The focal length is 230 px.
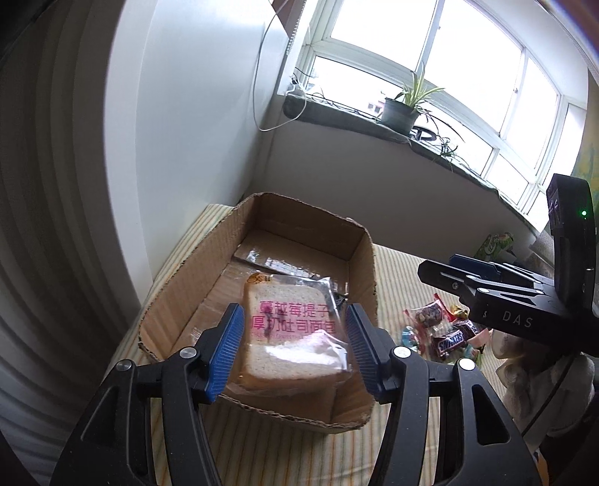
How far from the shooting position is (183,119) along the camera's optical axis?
198 millimetres

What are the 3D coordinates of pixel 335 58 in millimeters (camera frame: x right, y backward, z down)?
(245, -1026, -1153)

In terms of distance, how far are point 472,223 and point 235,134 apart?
39.32 inches

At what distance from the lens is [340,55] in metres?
1.005

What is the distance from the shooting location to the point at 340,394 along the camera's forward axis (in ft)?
0.564

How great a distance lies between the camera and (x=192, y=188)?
0.295 m

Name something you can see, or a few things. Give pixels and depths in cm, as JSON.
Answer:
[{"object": "wrapped bread slice", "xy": [290, 332], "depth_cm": 18.4}]

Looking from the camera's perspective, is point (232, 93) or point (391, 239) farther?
point (391, 239)

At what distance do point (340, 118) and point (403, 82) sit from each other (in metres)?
0.938

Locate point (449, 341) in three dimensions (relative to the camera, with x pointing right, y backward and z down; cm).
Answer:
(20.8, -24.3, 12.5)

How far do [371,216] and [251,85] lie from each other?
627 millimetres

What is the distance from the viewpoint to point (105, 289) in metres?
0.185

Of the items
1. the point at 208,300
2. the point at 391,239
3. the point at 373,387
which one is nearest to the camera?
the point at 373,387

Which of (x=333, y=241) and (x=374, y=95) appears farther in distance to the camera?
(x=374, y=95)

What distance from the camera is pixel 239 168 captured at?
1.743 feet

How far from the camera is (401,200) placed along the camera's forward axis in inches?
30.59

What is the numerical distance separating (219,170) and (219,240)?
0.702ft

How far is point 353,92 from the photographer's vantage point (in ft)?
3.838
